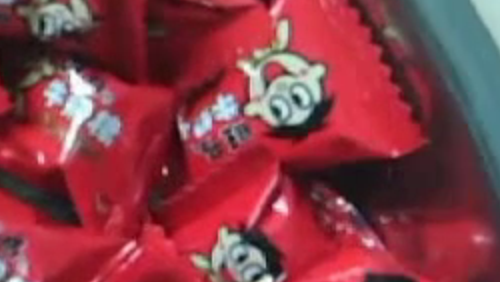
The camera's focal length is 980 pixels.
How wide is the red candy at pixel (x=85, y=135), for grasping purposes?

Approximately 23mm.

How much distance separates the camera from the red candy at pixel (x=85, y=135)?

Maybe 142mm.

